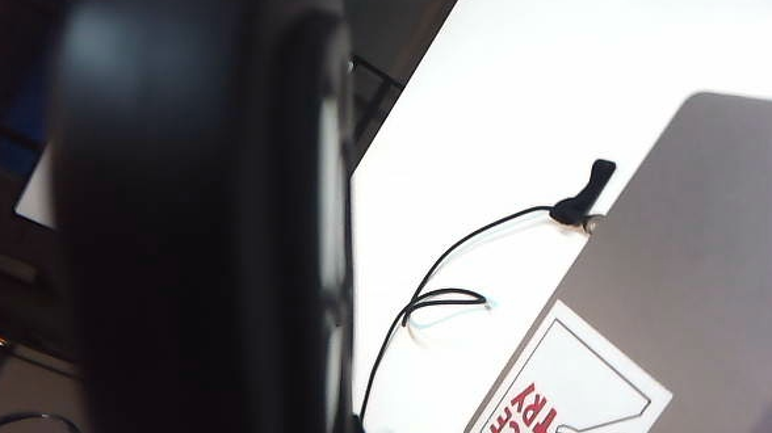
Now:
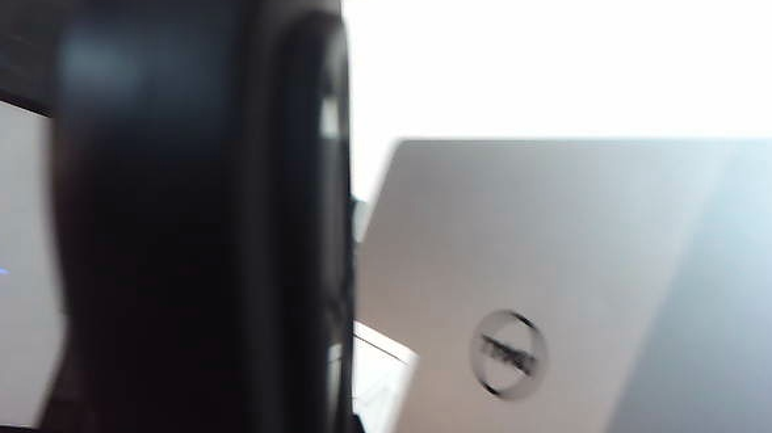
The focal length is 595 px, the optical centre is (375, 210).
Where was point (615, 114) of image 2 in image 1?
out of view
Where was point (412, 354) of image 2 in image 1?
[658, 389]
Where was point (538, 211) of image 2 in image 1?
out of view
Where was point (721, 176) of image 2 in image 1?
out of view
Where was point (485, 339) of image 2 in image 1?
out of view
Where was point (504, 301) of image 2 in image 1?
out of view
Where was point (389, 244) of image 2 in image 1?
[650, 230]
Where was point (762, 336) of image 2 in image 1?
out of view
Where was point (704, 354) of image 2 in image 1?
out of view
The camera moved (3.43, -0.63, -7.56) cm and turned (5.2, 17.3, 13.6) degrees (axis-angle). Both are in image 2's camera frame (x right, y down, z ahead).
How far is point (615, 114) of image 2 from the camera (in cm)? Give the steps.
Same point in image 1: out of view, so can't triangulate
Depth by eye ~ 31.0 cm
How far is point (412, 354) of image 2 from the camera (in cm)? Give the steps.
Same point in image 1: (658, 389)
Lens distortion: small
With the camera's turn undone = (658, 389) rotated by (-5.2, -17.3, -13.6) degrees = (502, 382)
Shift in x = 502 - 412 = 90 px
Pixels from centre = 502 - 375 = 127 px
Depth = (focal length * move right - pixels from centre * move ahead) / shift = (595 * 3.43 - 127 * (-7.56)) / 90 = (2040.85 - (-960.12)) / 90 = 3000.97 / 90 = 33.3 cm
